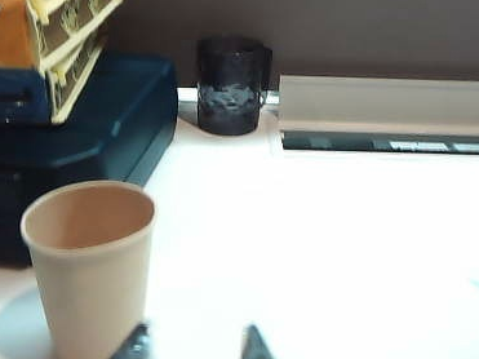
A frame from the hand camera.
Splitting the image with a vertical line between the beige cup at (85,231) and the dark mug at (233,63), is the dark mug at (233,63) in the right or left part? Right
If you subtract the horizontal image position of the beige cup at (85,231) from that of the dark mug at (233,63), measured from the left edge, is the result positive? Yes
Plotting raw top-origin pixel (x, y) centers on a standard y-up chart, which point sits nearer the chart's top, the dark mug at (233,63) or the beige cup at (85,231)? The beige cup
